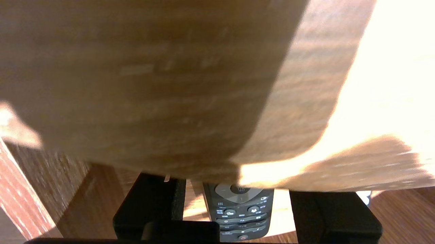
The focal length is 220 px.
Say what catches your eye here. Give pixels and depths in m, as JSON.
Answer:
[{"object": "black remote", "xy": [242, 216], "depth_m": 0.148}]

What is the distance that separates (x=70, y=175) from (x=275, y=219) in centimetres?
18.6

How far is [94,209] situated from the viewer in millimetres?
118

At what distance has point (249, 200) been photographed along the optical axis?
143 millimetres

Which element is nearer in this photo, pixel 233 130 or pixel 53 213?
pixel 233 130

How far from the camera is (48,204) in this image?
0.276 feet

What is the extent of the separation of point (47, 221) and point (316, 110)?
0.343 ft

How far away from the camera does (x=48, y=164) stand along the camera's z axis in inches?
3.40

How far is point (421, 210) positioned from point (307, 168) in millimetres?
205

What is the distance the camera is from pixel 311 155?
0.061 m

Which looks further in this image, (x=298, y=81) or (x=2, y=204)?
(x=2, y=204)

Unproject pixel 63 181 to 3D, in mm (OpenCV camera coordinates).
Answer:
(-67, 25, 95)

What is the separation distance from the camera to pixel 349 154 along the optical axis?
61 mm

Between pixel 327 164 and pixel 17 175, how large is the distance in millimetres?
100

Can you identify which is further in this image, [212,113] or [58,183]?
[58,183]

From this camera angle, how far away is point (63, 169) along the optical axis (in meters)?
0.095

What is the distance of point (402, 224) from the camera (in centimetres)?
18.7

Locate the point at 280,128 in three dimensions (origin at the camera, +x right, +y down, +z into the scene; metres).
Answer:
(0.016, 0.001, 0.057)
